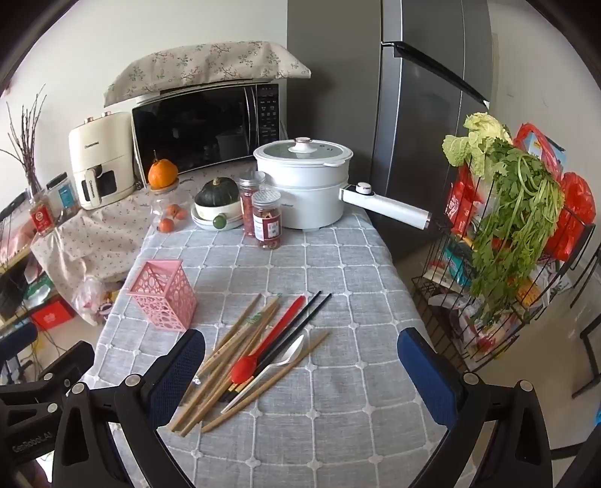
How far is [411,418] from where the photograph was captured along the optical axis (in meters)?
0.227

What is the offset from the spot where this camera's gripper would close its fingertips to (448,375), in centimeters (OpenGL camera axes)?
(5.2, -0.4, 6.4)

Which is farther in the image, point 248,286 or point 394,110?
point 394,110

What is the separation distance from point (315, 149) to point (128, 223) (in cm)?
61.8

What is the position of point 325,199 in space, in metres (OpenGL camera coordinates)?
(0.050, 0.142, -0.494)

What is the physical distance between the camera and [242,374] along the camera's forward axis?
276mm

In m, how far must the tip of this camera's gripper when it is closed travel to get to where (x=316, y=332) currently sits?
0.230

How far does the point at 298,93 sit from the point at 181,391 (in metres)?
1.005

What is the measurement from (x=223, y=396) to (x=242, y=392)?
2.6 centimetres

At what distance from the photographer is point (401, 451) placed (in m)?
0.194

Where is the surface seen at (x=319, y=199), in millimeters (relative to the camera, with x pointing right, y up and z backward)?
(36, 140, -488)

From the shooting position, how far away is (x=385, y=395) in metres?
0.259

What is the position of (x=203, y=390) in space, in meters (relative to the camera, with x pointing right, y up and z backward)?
(-0.134, -0.172, -0.259)

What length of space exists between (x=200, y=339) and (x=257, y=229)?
388 millimetres

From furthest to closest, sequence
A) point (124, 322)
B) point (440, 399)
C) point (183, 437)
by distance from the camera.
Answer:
point (124, 322) > point (183, 437) > point (440, 399)

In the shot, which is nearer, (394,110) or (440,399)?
(440,399)

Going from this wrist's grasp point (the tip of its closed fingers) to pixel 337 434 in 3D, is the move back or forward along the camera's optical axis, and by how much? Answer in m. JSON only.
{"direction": "forward", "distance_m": 0.094}

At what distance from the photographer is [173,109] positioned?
0.450m

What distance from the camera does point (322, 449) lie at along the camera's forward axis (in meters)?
0.208

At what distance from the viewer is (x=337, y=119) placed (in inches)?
25.64

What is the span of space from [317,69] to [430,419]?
0.985 m

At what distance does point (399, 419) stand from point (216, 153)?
76.1 cm

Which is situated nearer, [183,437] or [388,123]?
[183,437]

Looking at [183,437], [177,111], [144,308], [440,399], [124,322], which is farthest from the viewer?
[177,111]

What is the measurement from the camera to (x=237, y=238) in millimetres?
529

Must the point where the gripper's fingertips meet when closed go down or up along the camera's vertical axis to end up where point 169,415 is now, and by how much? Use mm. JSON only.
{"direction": "down", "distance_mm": 22}

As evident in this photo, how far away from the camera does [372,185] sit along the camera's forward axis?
65.3 centimetres
